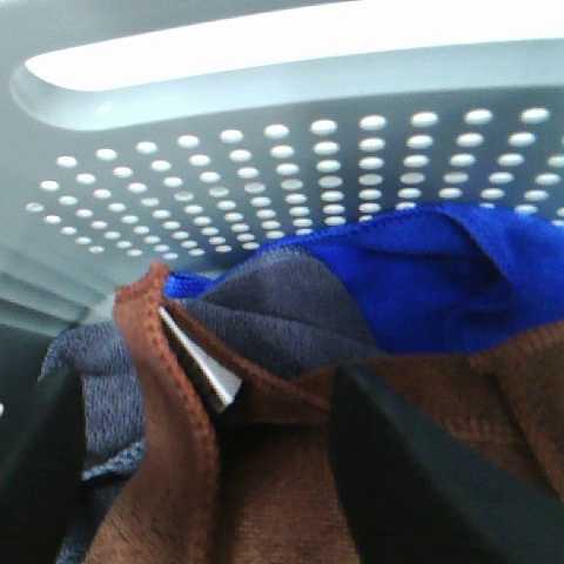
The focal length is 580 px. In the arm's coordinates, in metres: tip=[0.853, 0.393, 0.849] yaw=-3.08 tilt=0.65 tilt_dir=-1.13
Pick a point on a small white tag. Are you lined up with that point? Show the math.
Small white tag: at (205, 368)
Where the gripper would land, going straight down: (214, 408)
Offset right in the image: about -0.002 m
Offset up in the image: about 0.009 m
Image right, in the arm's axes = (cos(yaw), sin(yaw)) = (cos(-3.08), sin(-3.08)) = (-0.998, -0.062)
Image up, in the arm's axes = (-sin(yaw), cos(yaw)) = (0.062, -0.998)
Move = offset right * image right + offset up * image up = -0.002 * (-0.998, -0.062) + 0.009 * (0.062, -0.998) = (0.003, -0.009) m
Target = tip + move = (0.853, 0.393) + (0.003, -0.009) = (0.856, 0.384) m
Length of the move = sqrt(0.003^2 + (-0.009)^2) = 0.009 m
Lined up (within 0.02 m)? 0.009 < 0.02, so yes
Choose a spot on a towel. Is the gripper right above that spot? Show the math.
Towel: at (173, 471)
Where the gripper would land, going straight down: (214, 408)
Offset right in the image: about -0.011 m
Offset up in the image: about -0.013 m
Image right, in the arm's axes = (cos(yaw), sin(yaw)) = (cos(-3.08), sin(-3.08)) = (-0.998, -0.062)
Image up, in the arm's axes = (-sin(yaw), cos(yaw)) = (0.062, -0.998)
Move = offset right * image right + offset up * image up = -0.011 * (-0.998, -0.062) + (-0.013) * (0.062, -0.998) = (0.010, 0.014) m
Target = tip + move = (0.853, 0.393) + (0.010, 0.014) = (0.863, 0.407) m
Length of the move = sqrt(0.010^2 + 0.014^2) = 0.017 m
Lined up (within 0.02 m)? 0.017 < 0.02, so yes
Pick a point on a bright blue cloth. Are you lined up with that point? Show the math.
Bright blue cloth: at (442, 264)
Where the gripper would land, going straight down: (214, 408)
Offset right in the image: about 0.058 m
Offset up in the image: about 0.043 m
Image right, in the arm's axes = (cos(yaw), sin(yaw)) = (cos(-3.08), sin(-3.08)) = (-0.998, -0.062)
Image up, in the arm's axes = (-sin(yaw), cos(yaw)) = (0.062, -0.998)
Move = offset right * image right + offset up * image up = 0.058 * (-0.998, -0.062) + 0.043 * (0.062, -0.998) = (-0.055, -0.047) m
Target = tip + move = (0.853, 0.393) + (-0.055, -0.047) = (0.798, 0.346) m
Length of the move = sqrt((-0.055)^2 + (-0.047)^2) = 0.072 m
Lined up (within 0.02 m)? 0.072 >= 0.02, so no
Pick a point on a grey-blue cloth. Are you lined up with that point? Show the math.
Grey-blue cloth: at (283, 310)
Where the gripper would land, going straight down: (214, 408)
Offset right in the image: about 0.010 m
Offset up in the image: about 0.029 m
Image right, in the arm's axes = (cos(yaw), sin(yaw)) = (cos(-3.08), sin(-3.08)) = (-0.998, -0.062)
Image up, in the arm's axes = (-sin(yaw), cos(yaw)) = (0.062, -0.998)
Move = offset right * image right + offset up * image up = 0.010 * (-0.998, -0.062) + 0.029 * (0.062, -0.998) = (-0.008, -0.030) m
Target = tip + move = (0.853, 0.393) + (-0.008, -0.030) = (0.845, 0.363) m
Length of the move = sqrt((-0.008)^2 + (-0.030)^2) = 0.031 m
Lined up (within 0.02 m)? 0.031 >= 0.02, so no
